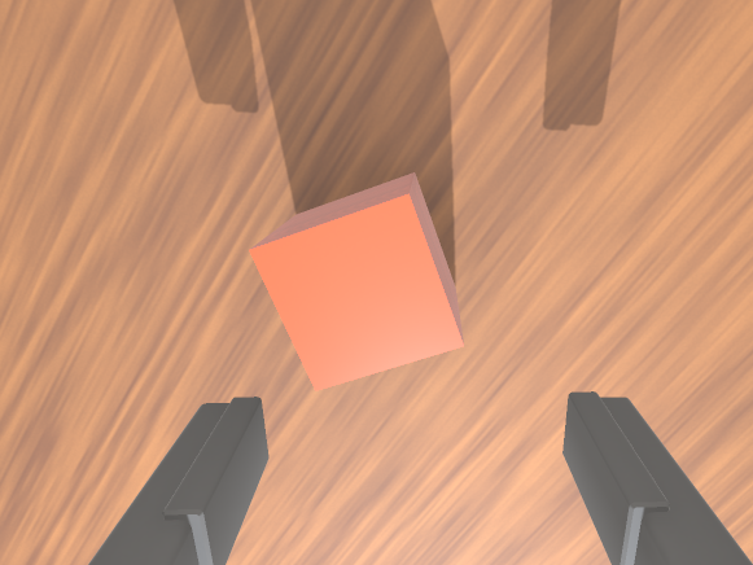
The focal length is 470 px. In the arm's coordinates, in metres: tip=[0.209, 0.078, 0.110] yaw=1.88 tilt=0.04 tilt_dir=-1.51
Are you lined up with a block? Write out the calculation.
Block: at (362, 284)
Where the gripper would land: (419, 337)
Error right in the image ~ -0.012 m
Error up in the image ~ 0.032 m
Image right, in the arm's axes = (cos(yaw), sin(yaw)) = (cos(1.88), sin(1.88)) = (-0.304, 0.953)
Image up, in the arm's axes = (-sin(yaw), cos(yaw)) = (-0.953, -0.304)
Move = error right * image right + error up * image up = -0.012 * (-0.304, 0.953) + 0.032 * (-0.953, -0.304) = (-0.027, -0.021) m
Target = tip + move = (0.209, 0.078) + (-0.027, -0.021) = (0.182, 0.057) m
Length of the move = sqrt((-0.027)**2 + (-0.021)**2) = 0.034 m
Lined up (within 0.02 m)? 0.034 >= 0.02, so no
